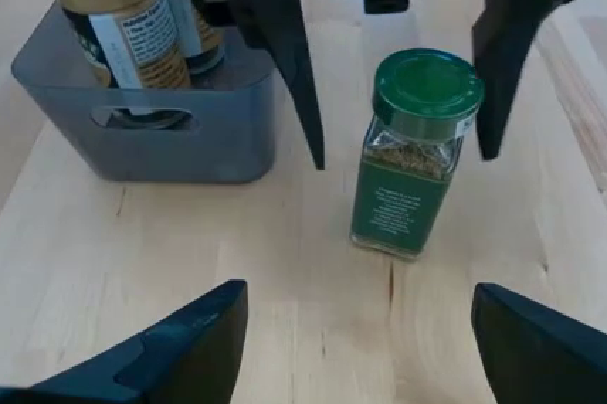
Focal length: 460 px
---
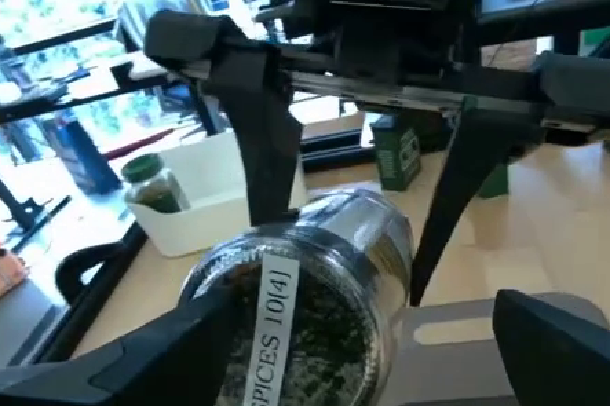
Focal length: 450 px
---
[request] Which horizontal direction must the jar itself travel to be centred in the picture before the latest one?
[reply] Left
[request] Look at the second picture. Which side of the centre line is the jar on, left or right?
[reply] Left
